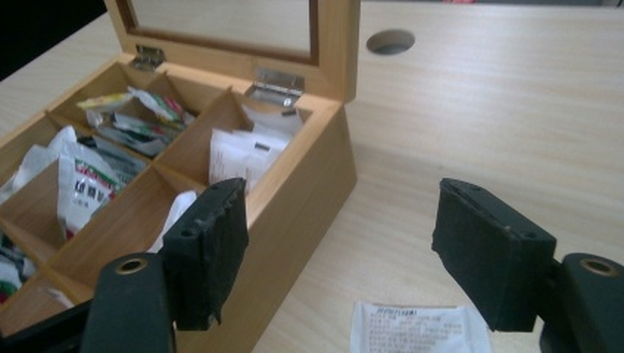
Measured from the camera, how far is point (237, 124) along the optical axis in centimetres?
22.0

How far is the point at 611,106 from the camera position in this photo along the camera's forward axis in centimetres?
22.8

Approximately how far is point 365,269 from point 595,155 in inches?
6.67

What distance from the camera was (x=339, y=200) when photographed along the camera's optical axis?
0.706ft

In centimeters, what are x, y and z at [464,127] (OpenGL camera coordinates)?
(11.7, 3.8, -24.5)

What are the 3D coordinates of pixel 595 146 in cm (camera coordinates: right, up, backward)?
(19.0, 2.0, -21.2)

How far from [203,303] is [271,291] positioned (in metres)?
0.112

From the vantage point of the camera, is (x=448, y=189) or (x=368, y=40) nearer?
(x=448, y=189)

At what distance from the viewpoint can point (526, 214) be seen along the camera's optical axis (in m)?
0.194

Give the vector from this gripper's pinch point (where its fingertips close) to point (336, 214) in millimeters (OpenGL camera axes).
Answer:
(8, -19, -107)

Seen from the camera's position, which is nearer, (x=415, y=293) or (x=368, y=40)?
(x=415, y=293)

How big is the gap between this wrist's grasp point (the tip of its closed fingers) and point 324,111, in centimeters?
7.6

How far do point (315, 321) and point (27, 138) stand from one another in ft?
0.811

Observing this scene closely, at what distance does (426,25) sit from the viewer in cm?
33.9

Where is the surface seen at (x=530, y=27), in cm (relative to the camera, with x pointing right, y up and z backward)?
(20.8, 14.2, -30.2)

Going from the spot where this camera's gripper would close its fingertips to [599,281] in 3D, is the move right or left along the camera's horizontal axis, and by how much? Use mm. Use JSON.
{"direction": "right", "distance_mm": 43}

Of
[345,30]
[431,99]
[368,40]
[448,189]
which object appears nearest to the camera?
[448,189]

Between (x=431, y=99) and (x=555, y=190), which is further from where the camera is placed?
(x=431, y=99)

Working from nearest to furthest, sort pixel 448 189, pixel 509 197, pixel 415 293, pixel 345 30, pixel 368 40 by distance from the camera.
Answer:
1. pixel 448 189
2. pixel 345 30
3. pixel 415 293
4. pixel 509 197
5. pixel 368 40

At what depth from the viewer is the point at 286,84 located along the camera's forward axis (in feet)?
0.639

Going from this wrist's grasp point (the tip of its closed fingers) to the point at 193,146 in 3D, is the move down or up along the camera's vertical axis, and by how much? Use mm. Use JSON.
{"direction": "up", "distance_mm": 25}

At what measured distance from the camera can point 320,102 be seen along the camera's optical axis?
0.594 ft

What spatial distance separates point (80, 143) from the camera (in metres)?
0.201

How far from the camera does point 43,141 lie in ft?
0.800

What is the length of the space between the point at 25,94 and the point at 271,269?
0.486 meters

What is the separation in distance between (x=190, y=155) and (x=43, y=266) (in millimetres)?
89

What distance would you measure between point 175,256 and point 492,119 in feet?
0.819
